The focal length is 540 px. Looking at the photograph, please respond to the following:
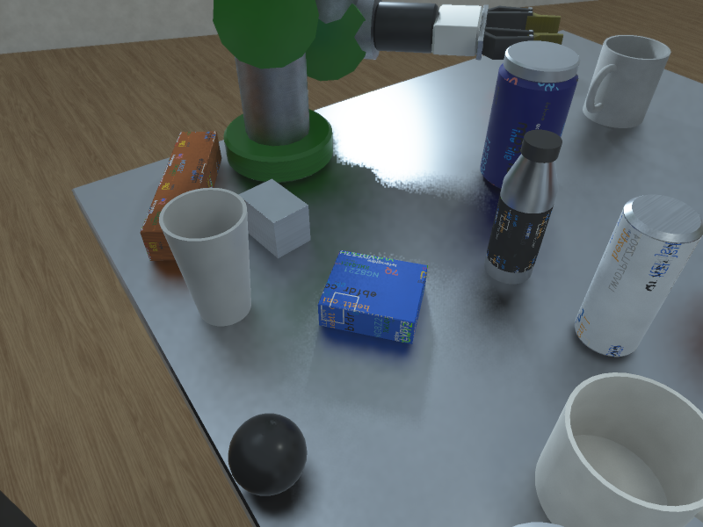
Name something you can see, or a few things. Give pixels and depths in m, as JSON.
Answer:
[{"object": "box", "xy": [373, 296], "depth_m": 0.467}, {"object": "cup", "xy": [213, 256], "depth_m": 0.414}, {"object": "mug", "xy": [625, 80], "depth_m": 0.691}, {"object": "jar", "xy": [527, 101], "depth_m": 0.547}]

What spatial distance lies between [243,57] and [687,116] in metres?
0.613

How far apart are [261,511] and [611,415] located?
24.9cm

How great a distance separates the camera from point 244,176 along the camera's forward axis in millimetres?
642

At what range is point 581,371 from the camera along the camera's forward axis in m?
0.446

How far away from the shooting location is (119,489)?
48.62 inches

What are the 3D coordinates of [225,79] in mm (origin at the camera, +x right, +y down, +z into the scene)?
(-641, -936, 2768)

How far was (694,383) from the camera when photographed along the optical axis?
438mm

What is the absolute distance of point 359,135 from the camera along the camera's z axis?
0.718 m

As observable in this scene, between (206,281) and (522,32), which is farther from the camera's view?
(522,32)

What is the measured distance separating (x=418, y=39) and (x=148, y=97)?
90.98 inches

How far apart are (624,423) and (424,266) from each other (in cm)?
20.1

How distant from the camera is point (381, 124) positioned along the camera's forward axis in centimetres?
74.0

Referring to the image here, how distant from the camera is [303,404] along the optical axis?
42.3cm

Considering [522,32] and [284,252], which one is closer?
[284,252]

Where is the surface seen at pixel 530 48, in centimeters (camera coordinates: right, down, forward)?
(18.4, -22.1, 56.0)

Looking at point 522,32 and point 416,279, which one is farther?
point 522,32

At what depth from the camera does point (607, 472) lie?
0.379 m
